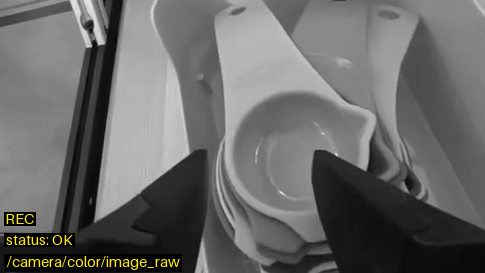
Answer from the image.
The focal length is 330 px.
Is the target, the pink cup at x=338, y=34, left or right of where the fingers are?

right

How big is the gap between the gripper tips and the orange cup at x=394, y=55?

7.8cm

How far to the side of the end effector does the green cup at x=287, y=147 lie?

1.0cm to the right

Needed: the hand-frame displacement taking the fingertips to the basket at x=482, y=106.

9.7cm to the right, then 0.5cm up, then 3.7cm forward

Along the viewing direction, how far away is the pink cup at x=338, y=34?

14.8cm

